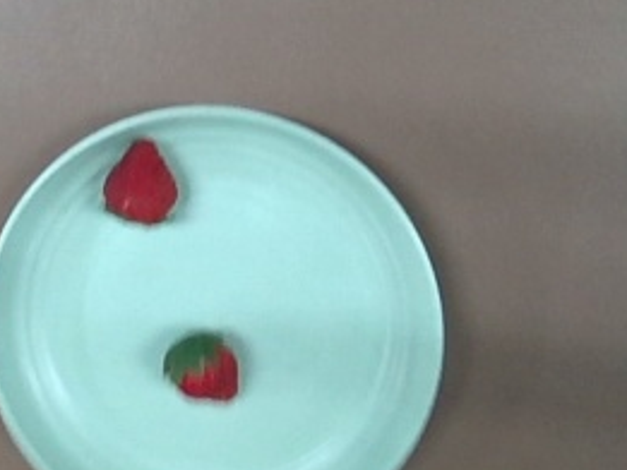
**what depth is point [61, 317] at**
Looks like 16.3 inches.

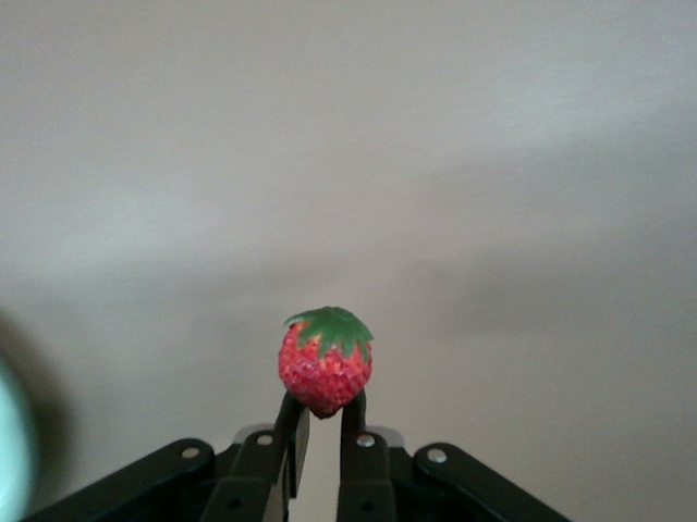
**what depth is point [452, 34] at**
Looks like 8.9 inches.

